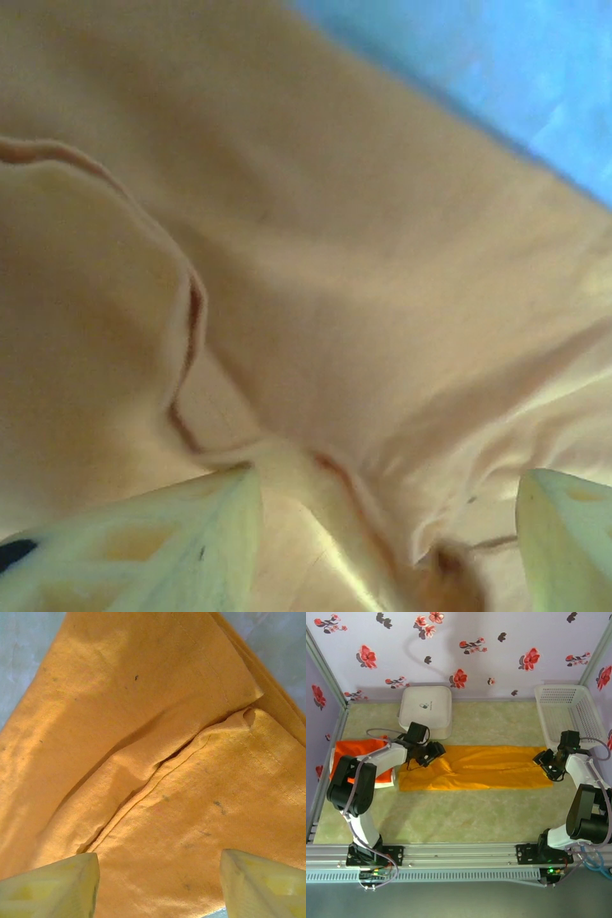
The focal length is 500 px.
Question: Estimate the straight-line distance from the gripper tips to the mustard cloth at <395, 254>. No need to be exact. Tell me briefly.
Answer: From the end effector fingertips to the mustard cloth at <395, 254> it is 3 inches.

